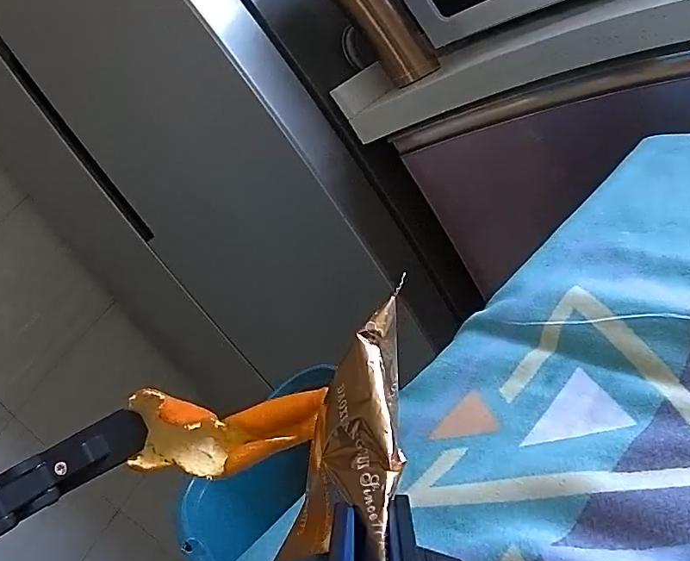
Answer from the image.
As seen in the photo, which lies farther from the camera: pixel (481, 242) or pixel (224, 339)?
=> Pixel (224, 339) is farther.
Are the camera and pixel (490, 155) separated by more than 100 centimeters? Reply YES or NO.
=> NO.
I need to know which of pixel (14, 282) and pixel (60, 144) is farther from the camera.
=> I'd go with pixel (14, 282).
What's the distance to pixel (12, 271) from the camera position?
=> 120.9 centimeters.
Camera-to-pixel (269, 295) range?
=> Roughly 90.9 centimeters.
